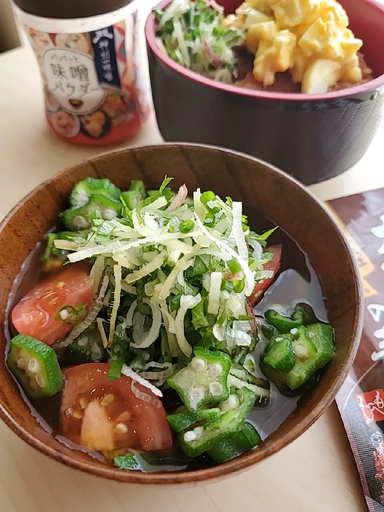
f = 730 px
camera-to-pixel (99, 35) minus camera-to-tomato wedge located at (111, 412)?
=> Approx. 0.072 m
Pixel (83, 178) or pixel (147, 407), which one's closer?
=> Pixel (147, 407)
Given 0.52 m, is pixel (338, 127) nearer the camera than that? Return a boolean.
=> True
